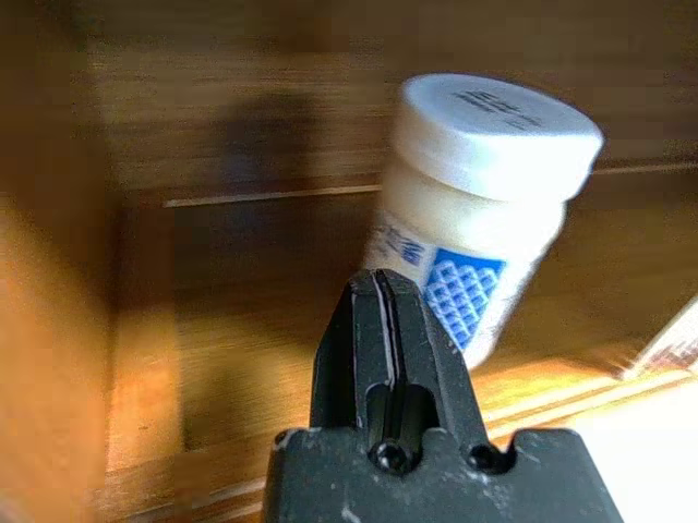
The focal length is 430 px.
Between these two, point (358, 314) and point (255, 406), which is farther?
point (255, 406)

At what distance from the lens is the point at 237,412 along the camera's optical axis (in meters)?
0.148

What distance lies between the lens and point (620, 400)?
166 millimetres

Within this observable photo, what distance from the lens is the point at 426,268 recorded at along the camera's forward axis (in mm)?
136

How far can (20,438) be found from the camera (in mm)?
86

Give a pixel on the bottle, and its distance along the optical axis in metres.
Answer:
(480,196), 0.117 metres

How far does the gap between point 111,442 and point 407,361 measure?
0.114 m

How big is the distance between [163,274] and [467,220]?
0.460ft

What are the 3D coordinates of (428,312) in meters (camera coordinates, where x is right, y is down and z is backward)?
(0.016, 0.010, -0.087)

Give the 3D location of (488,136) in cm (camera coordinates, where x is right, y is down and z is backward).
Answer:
(3.5, -3.3, -10.8)

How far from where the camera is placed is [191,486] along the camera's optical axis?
0.414 ft

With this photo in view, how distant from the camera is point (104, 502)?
12.0 centimetres

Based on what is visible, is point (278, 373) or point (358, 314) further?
point (278, 373)

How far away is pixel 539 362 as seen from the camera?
178 millimetres

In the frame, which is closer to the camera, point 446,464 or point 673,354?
point 446,464

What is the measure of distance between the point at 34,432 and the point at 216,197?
0.165 metres

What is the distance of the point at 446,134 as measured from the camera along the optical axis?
0.111 meters

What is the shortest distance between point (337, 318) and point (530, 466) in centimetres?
4.4
